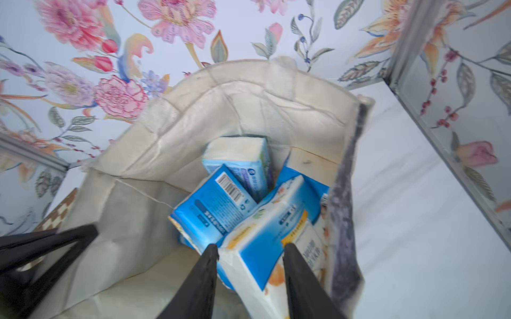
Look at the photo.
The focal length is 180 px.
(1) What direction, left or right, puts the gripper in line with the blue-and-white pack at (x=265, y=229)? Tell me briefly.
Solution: Measured against the claw, the blue-and-white pack at (x=265, y=229) lies right.
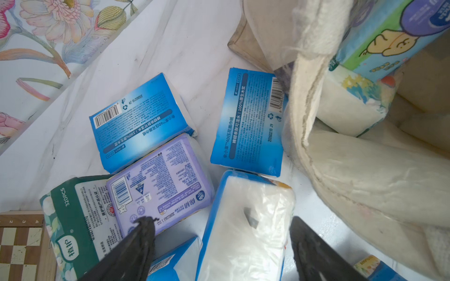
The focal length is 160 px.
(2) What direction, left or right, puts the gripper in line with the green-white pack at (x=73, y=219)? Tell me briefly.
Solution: Measured against the claw, the green-white pack at (x=73, y=219) lies left.
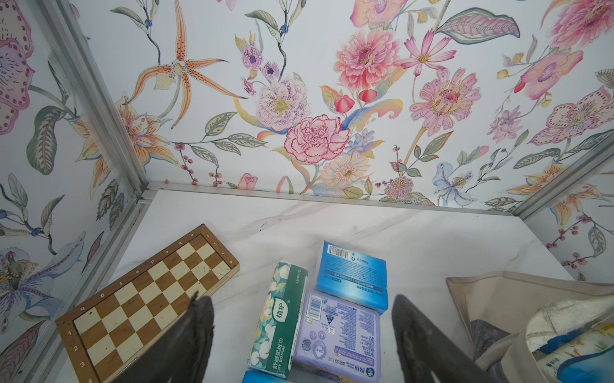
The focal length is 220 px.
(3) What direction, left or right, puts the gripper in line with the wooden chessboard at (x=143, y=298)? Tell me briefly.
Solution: Measured against the claw, the wooden chessboard at (x=143, y=298) lies left.
